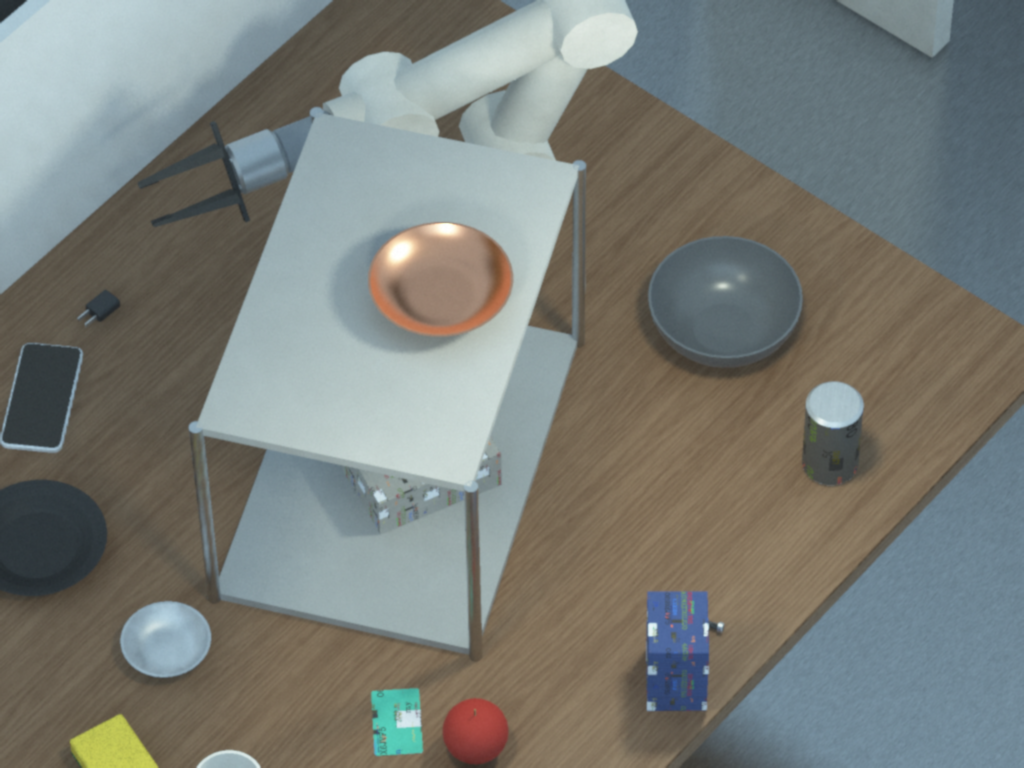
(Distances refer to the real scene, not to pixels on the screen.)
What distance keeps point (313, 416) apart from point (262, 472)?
14.31 inches

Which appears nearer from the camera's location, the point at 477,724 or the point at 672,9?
the point at 477,724

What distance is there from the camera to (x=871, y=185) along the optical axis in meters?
6.499

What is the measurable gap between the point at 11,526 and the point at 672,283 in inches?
33.04

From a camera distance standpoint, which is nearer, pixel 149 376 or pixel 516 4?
pixel 149 376

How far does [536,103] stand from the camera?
214.26 inches

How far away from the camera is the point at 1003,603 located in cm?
607.4

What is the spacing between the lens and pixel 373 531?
5325mm

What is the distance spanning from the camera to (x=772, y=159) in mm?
6529

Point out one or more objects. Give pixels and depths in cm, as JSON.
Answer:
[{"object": "card", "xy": [396, 722], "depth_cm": 518.3}]

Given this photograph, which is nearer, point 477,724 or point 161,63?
point 477,724

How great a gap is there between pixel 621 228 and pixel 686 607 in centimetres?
64.8

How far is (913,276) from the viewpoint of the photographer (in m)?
5.556

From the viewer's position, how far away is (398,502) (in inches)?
208.25

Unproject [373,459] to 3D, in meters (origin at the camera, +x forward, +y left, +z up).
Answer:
(4.992, 0.150, -0.082)

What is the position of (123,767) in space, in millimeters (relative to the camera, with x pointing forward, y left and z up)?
(5119, 431, -425)

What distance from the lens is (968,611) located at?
6067 millimetres

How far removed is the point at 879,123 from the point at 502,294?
1.583 meters
